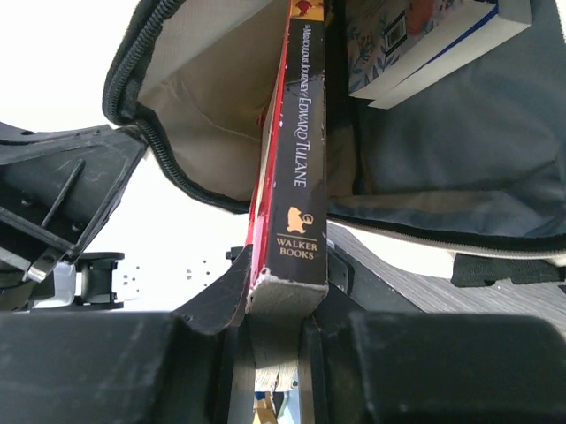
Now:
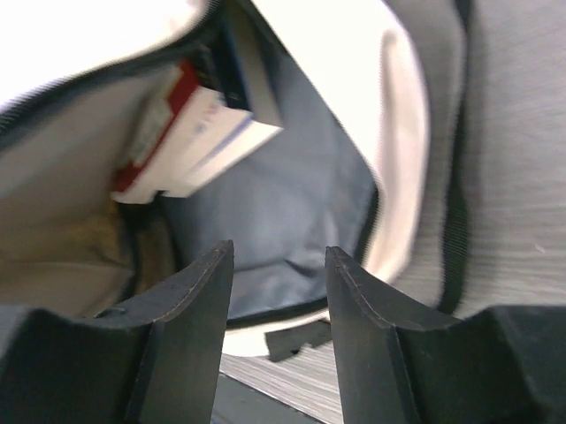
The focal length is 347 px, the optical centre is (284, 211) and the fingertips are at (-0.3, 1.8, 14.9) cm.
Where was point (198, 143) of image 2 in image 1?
[419, 45]
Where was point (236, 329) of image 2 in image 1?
[426, 240]
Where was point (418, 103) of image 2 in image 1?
out of view
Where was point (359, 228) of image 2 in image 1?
out of view
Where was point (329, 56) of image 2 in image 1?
out of view
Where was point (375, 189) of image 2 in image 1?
out of view
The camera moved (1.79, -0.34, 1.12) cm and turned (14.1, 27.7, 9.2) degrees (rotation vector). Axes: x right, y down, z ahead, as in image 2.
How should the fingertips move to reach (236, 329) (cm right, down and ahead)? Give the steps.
Same point in image 1: (426, 240)
Lens distortion: small
Corrected for the turn = (426, 240) rotated by (-14.1, -27.7, -9.2) degrees = (263, 316)
Parallax in x = 263 - 236 = 27 px
Pixels from centre = 263 - 284 = -21 px
Depth = (focal length · move right - pixels from centre · move ahead) / parallax = (347 · 1.79 - (-21) · 1.12) / 27 = (621.13 - (-23.52)) / 27 = 644.65 / 27 = 23.9 cm
Right of the camera = (x - centre x) · depth / focal length = (236 - 284) · 23.9 / 347 = -3.3 cm
Down from the camera = (y - centre y) · depth / focal length = (329 - 211) · 23.9 / 347 = 8.1 cm
From the fingertips = (right, down, depth) - fingertips = (-3.3, 8.1, 23.9) - (-0.3, 1.8, 14.9) = (-3.0, 6.3, 9.0) cm
If I closed now, would that point be between the fingertips? no
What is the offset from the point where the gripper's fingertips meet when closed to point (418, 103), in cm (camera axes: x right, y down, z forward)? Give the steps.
Same point in image 1: out of view, so can't triangulate
Depth ≈ 15.0 cm
Right of the camera = (x - centre x) · depth / focal length = (418 - 284) · 15.0 / 347 = 5.8 cm
Down from the camera = (y - centre y) · depth / focal length = (103 - 211) · 15.0 / 347 = -4.7 cm
From the fingertips = (right, down, depth) - fingertips = (5.8, -4.7, 15.0) - (-0.3, 1.8, 14.9) = (6.1, -6.5, 0.1) cm
If I closed now, would that point be between the fingertips? no
